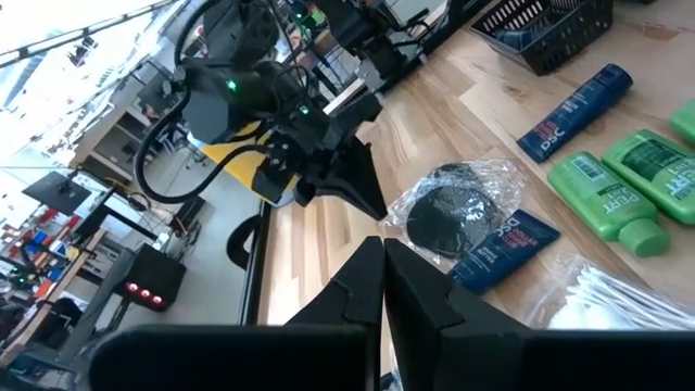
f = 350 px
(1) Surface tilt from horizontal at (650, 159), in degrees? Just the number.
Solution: 3
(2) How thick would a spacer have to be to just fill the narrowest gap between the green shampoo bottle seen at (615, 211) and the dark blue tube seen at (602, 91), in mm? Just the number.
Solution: 45
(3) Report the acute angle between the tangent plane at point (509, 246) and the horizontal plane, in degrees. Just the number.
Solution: 18
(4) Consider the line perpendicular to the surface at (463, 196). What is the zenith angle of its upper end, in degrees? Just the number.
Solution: 13
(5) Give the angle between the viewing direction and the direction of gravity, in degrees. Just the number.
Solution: 61
